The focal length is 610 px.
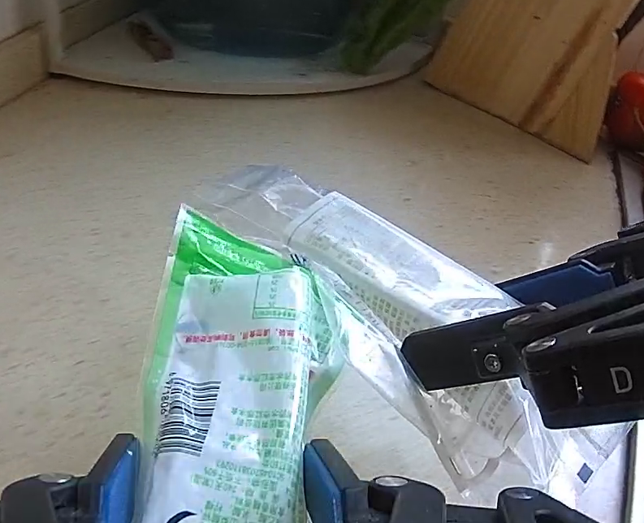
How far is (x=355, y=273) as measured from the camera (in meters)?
0.187

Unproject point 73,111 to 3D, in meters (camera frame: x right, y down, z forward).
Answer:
(-0.164, -0.104, 0.377)

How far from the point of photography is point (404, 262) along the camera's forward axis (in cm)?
19.0

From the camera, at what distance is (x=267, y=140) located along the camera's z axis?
0.385 meters

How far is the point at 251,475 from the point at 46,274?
18.6 centimetres

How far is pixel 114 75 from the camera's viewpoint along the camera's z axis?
40.0 centimetres

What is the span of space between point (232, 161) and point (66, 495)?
28.5 centimetres

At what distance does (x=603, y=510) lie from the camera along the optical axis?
0.751 feet

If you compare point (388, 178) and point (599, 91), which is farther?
point (599, 91)

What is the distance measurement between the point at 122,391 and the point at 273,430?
0.116m

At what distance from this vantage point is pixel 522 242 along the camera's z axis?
35.5cm

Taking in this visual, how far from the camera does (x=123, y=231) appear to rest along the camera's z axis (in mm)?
298

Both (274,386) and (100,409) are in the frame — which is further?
(100,409)

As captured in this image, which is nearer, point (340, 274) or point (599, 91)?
point (340, 274)

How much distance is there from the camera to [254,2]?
39.7 centimetres

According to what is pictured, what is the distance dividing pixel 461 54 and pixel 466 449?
381 mm

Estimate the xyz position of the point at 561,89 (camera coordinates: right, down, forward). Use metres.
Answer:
(0.190, -0.134, 0.434)

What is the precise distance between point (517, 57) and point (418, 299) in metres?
0.336

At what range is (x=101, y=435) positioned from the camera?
0.698 ft

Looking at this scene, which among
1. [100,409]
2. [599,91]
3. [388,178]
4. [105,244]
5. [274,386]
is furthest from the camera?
[599,91]

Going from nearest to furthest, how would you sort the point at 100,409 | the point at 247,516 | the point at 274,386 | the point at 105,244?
1. the point at 247,516
2. the point at 274,386
3. the point at 100,409
4. the point at 105,244

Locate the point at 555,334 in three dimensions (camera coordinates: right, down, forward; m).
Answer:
(0.057, 0.016, 0.137)

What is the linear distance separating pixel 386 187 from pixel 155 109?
0.163 metres
